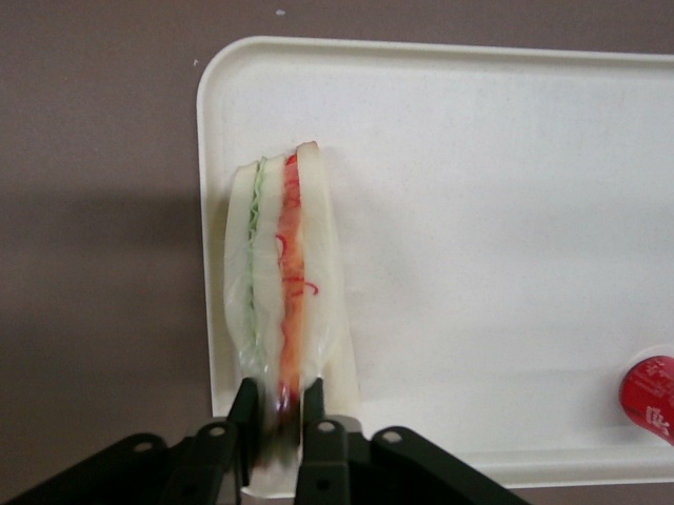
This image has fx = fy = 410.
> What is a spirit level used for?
Checking whether a surface is level
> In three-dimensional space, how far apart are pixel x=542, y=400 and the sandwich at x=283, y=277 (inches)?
8.2 in.
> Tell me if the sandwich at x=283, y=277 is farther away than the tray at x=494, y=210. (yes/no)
No.
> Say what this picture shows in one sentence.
A black gripper is at the end of a wrapped sandwich on a white tray, with a red object partly visible on the right.
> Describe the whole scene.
A white tray with rounded corners rests on a brownish surface. A sandwich in clear wrapping, with green and red layers of filling, is on the left side of the tray, with black gripper fingers around its lower end. Part of a red object with white markings shows at the right edge.
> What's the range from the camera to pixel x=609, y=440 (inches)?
10.9 in.
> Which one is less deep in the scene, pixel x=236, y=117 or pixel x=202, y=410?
Pixel x=236, y=117.
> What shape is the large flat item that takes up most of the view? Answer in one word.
Rectangular
